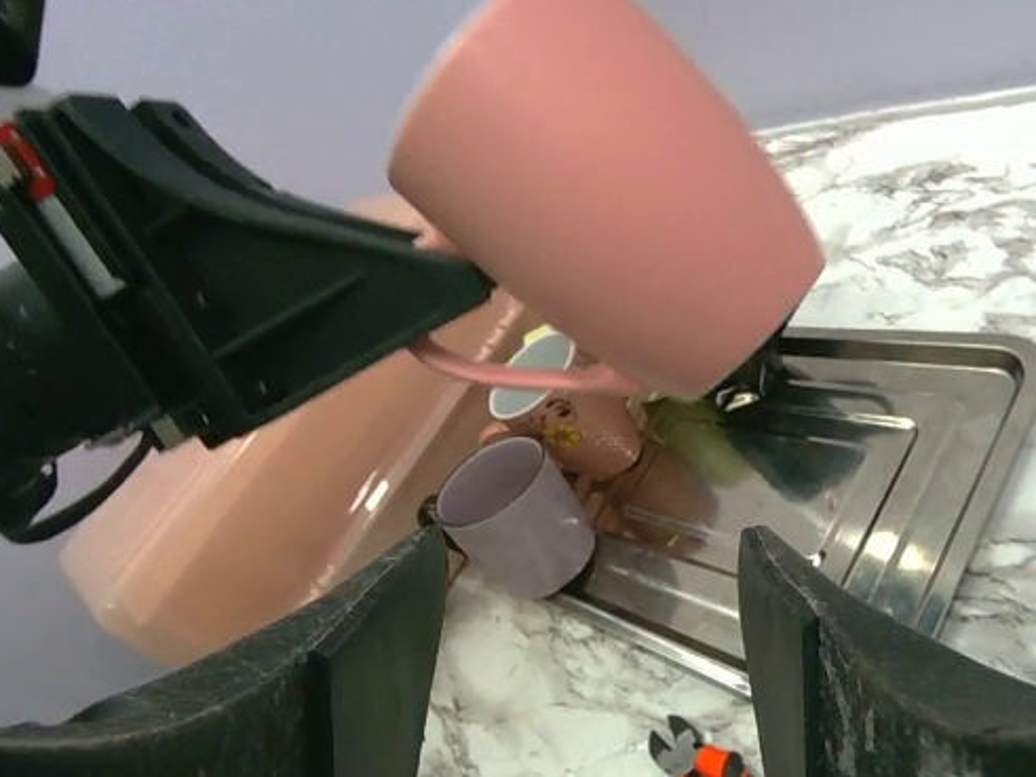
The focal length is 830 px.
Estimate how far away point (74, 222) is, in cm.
21.9
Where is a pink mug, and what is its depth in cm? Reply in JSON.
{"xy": [568, 155], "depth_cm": 19.7}
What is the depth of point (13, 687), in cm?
70.9
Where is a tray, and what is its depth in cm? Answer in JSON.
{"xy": [878, 457], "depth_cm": 50.9}
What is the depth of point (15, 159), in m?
0.211
